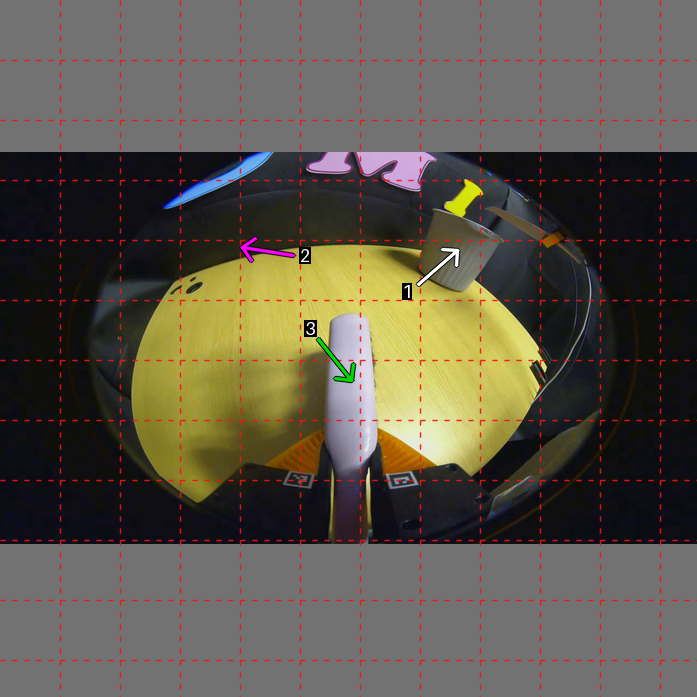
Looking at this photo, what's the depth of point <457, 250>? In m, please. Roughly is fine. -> Around 0.28 metres.
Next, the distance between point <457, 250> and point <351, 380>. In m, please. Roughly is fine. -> Around 0.42 metres.
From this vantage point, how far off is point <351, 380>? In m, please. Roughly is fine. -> Around 0.12 metres.
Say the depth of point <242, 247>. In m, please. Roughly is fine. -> Around 0.36 metres.
